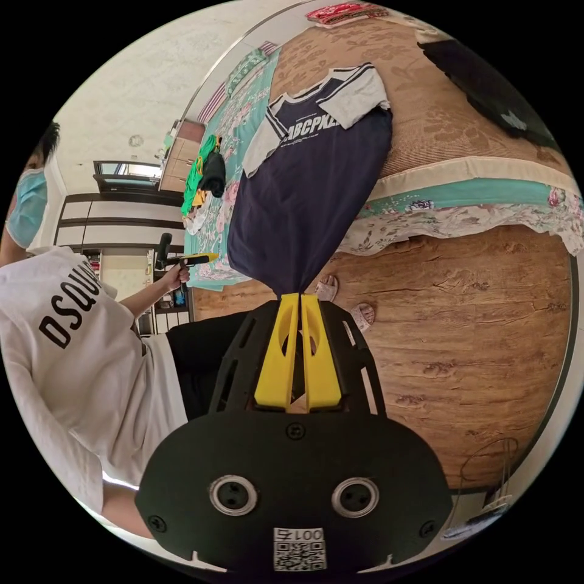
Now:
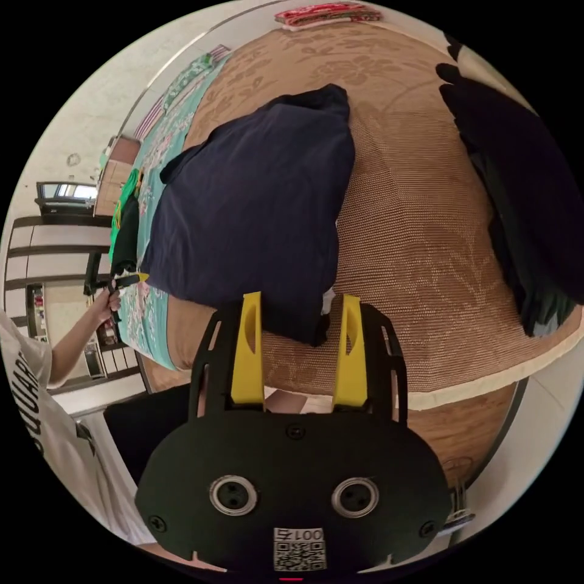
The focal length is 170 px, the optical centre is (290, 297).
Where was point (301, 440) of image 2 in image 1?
on the gripper
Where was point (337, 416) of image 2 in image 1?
on the gripper
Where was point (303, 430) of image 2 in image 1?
on the gripper
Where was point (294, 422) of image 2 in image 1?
on the gripper
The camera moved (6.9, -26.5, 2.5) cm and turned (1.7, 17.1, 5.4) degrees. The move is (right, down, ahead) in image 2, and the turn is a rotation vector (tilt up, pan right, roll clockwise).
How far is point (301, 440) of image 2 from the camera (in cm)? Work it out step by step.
In image 1: it moves with the camera, so can't triangulate
Depth by eye ≈ 4.2 cm
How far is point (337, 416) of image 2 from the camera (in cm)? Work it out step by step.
In image 1: it moves with the camera, so can't triangulate
Depth by eye ≈ 4.8 cm
